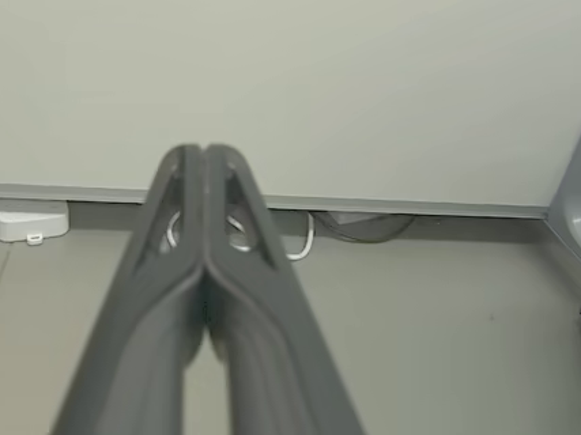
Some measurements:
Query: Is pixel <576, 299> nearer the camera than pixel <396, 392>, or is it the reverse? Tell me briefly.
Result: Pixel <396, 392>, it seems.
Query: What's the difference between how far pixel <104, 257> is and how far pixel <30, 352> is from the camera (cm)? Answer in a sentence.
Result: It's 13.7 centimeters farther away.
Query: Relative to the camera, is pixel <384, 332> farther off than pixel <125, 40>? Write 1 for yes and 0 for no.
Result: 1
